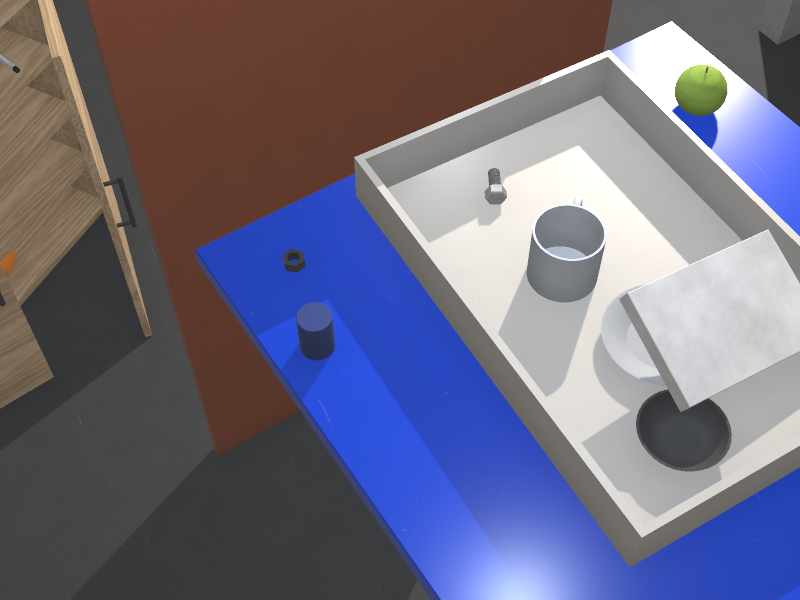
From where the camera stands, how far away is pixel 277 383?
80.80 inches

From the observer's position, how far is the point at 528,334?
1352 millimetres

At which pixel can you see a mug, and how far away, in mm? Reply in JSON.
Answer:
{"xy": [568, 241], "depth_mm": 1417}

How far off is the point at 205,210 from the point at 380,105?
303 mm

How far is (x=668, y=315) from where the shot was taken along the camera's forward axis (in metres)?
1.263

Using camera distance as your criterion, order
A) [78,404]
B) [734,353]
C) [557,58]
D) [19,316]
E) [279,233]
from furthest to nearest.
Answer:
1. [78,404]
2. [19,316]
3. [557,58]
4. [279,233]
5. [734,353]

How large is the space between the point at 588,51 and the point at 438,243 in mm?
616

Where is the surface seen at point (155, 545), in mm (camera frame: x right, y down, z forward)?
(-438, 440, 2009)

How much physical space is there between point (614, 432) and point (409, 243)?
33.5 cm

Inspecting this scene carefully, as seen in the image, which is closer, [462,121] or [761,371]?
[761,371]

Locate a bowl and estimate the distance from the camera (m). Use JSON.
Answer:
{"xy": [683, 432], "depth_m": 1.267}

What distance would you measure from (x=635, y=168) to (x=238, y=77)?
1.778ft

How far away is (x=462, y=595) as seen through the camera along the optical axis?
45.79 inches

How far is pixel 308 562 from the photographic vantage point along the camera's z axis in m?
1.988

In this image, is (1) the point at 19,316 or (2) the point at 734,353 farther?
(1) the point at 19,316

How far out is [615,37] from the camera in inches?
110.24

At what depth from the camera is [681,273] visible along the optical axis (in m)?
1.284

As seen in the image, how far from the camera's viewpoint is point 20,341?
6.845 feet

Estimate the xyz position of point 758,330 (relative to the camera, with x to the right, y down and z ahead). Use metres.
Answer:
(0.411, 0.035, 1.285)
